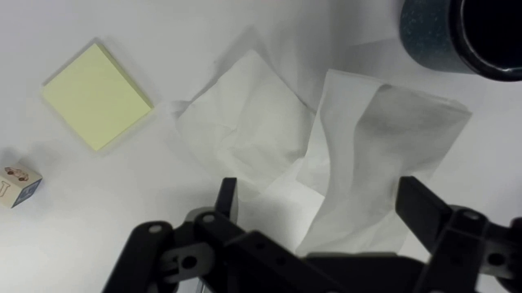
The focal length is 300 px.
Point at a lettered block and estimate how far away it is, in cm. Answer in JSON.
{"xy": [18, 185], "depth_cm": 30.6}
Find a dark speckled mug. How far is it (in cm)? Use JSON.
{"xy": [432, 45], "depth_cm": 23.4}
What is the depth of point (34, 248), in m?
0.367
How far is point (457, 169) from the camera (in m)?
0.334
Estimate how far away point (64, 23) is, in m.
0.285
